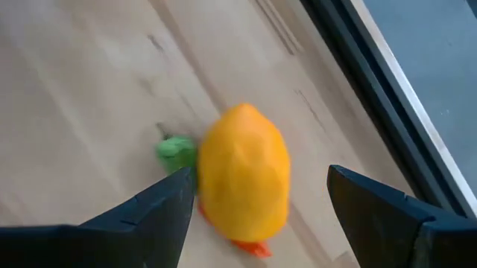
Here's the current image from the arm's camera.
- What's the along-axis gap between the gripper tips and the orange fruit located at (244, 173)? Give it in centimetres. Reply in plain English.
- The forward offset of the orange fruit located at (244, 173) from the gripper's fingertips along the approach axis is 0.8 centimetres.
